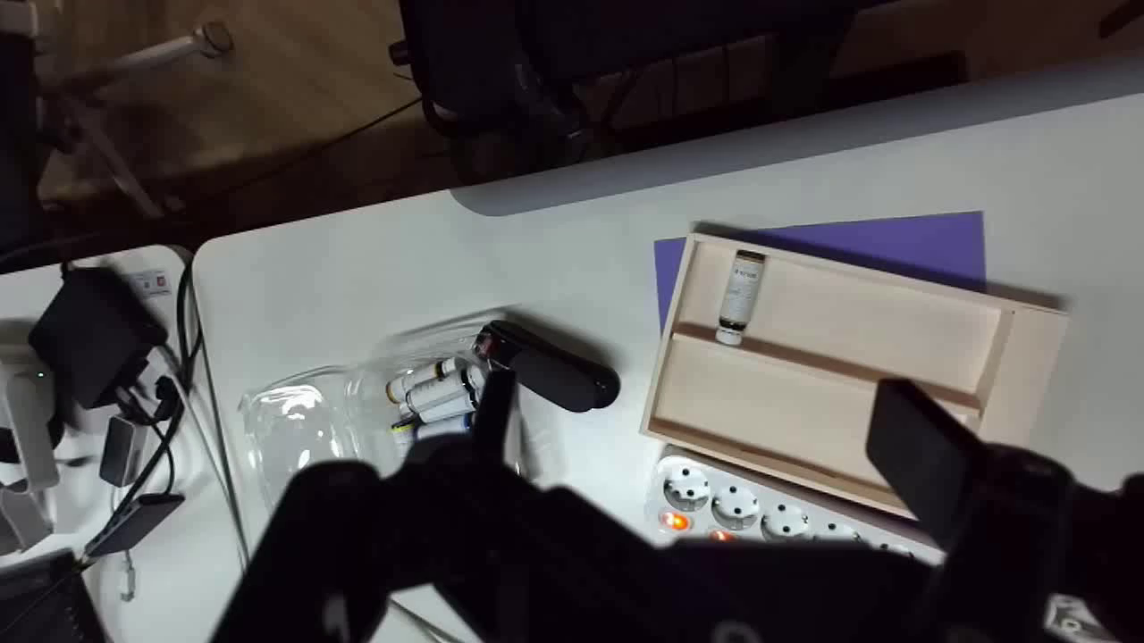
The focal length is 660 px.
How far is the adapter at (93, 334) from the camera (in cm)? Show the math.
True span ~ 12.3 cm
Edge pixels: (54, 297), (137, 376)
Span in pixels = sqrt((137 - 54)**2 + (376 - 297)**2) = 115 px
Distance = focal length * true span / span in pixels = 660 * 12.3 / 115 = 70.6 cm
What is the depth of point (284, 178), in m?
1.578
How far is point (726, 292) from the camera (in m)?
0.540
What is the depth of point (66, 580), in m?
0.760
